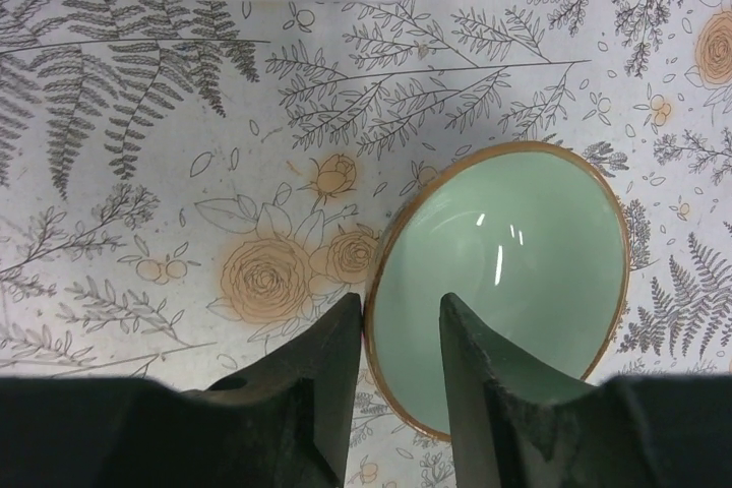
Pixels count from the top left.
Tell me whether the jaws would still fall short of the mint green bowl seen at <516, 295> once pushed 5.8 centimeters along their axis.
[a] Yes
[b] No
[b] No
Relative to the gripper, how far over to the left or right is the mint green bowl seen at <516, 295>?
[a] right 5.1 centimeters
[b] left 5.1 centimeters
[a] right 5.1 centimeters
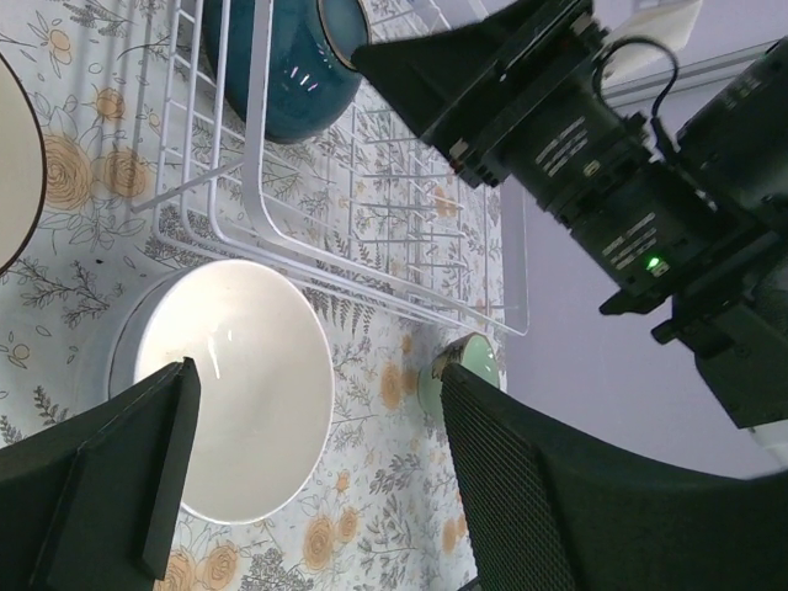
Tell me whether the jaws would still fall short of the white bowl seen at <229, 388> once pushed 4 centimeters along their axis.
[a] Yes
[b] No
[a] Yes
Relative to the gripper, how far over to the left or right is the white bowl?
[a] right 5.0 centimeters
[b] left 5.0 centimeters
[b] left 5.0 centimeters
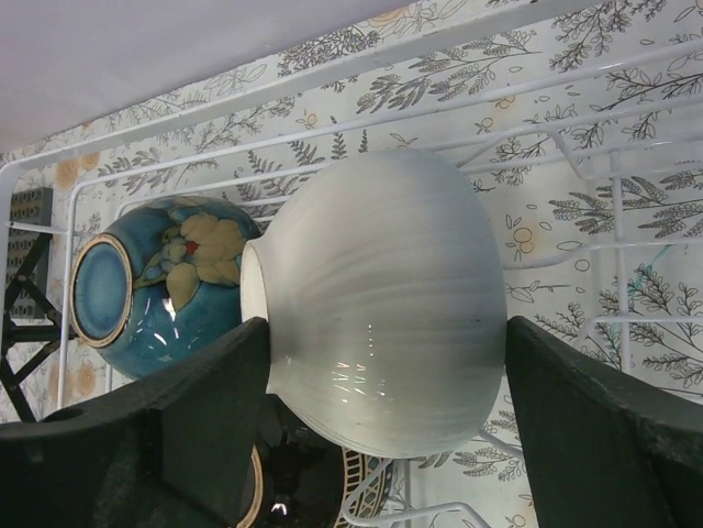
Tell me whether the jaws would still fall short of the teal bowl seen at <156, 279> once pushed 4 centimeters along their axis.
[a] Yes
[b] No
[a] Yes
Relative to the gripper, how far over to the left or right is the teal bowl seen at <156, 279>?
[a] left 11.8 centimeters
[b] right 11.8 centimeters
[a] left 11.8 centimeters
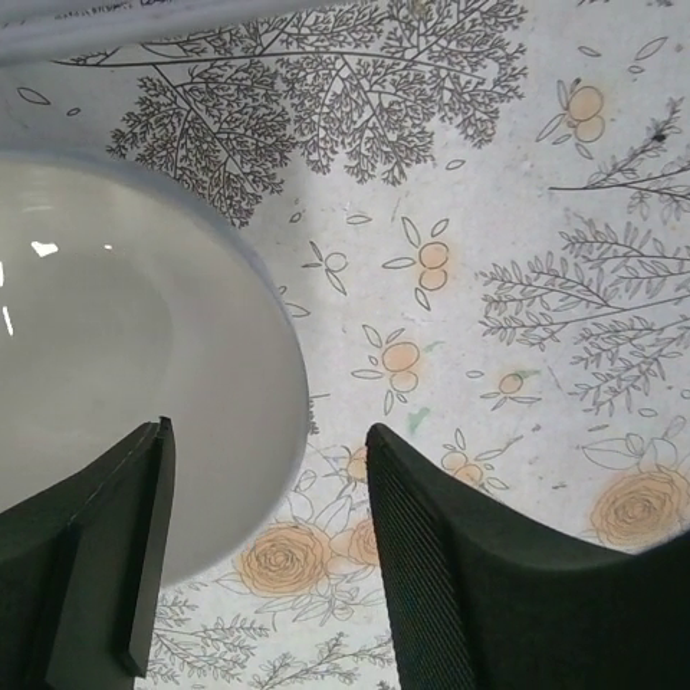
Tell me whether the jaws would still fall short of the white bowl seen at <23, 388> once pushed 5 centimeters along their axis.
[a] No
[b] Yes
[a] No
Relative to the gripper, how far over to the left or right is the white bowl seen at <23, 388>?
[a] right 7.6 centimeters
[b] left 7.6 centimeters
[b] left 7.6 centimeters
